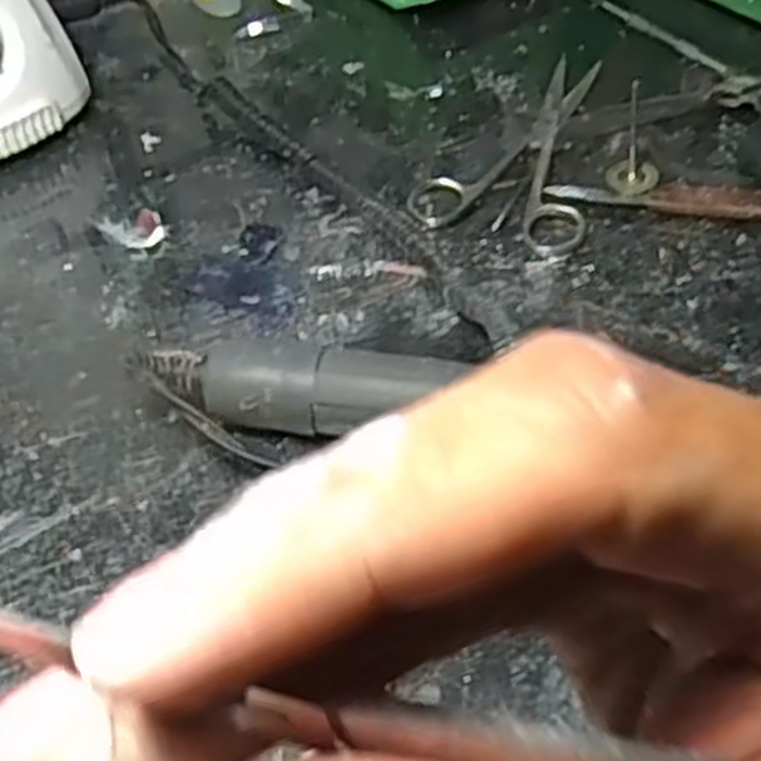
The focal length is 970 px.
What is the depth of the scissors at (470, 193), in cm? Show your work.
Opposite edges: (562, 54), (561, 255)
Physical size parallel to the image plane ≈ 8.7 cm
Size in the image = √((562 - 561)² + (255 - 54)²) = 201 px
Distance from the camera = focal length × physical size / size in the image = 970 × 8.7 / 201 = 42.0 cm
